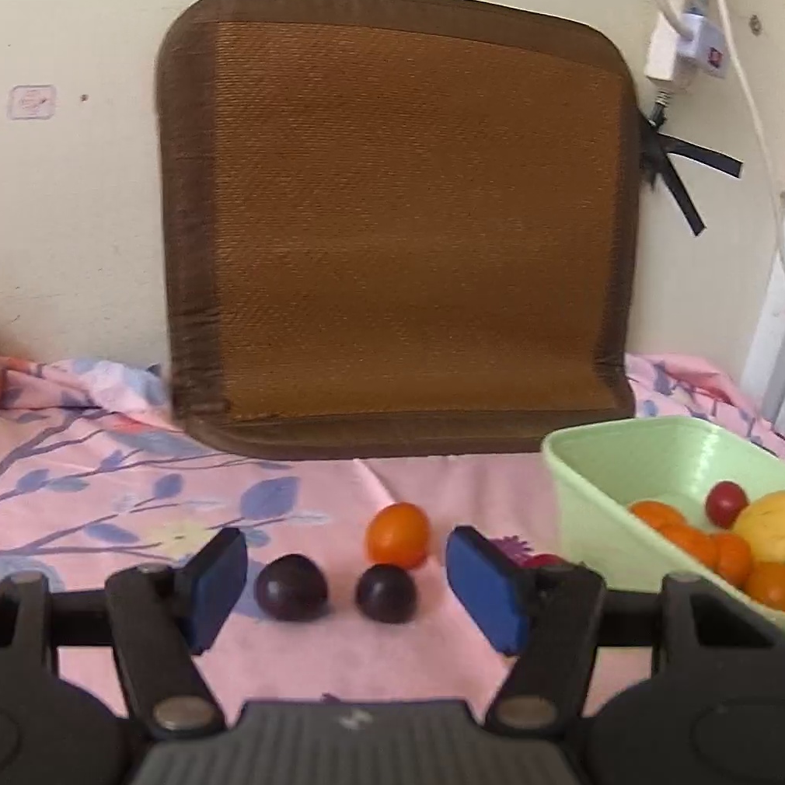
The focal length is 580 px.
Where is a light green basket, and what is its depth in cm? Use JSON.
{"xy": [614, 465], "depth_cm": 31.9}
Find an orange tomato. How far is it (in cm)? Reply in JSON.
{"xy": [399, 535], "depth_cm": 25.1}
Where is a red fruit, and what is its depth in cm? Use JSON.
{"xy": [727, 500], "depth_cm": 30.0}
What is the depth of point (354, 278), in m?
0.410
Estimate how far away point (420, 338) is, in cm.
43.8
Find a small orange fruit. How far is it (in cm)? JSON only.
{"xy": [774, 584], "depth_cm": 18.8}
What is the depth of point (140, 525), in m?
0.265
